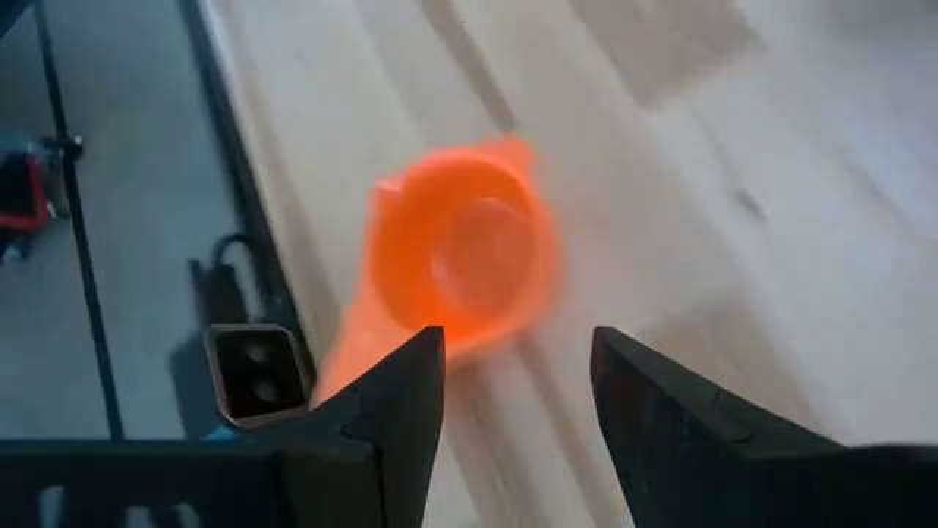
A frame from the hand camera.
How far would the fingers have to move in a straight line to touch the cup located at (462, 257) in mm? ~91 millimetres
